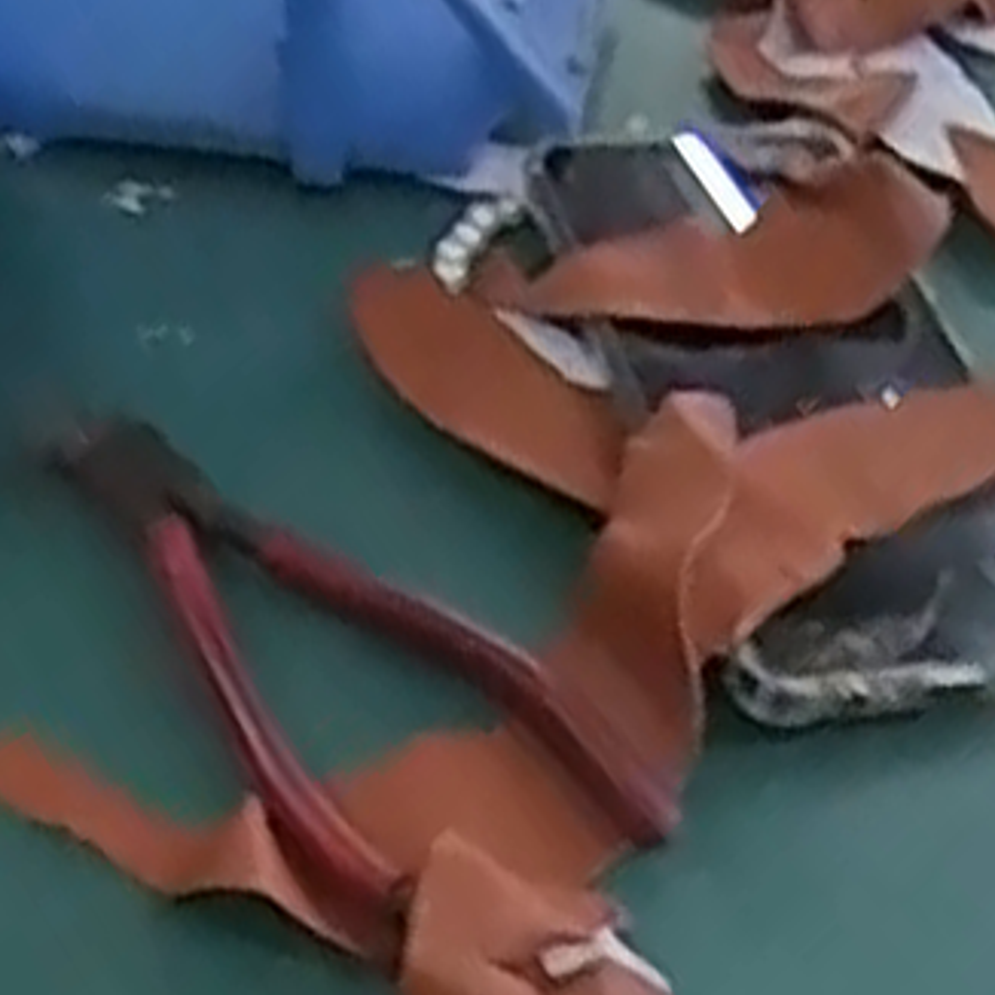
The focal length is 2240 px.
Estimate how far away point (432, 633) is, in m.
0.405
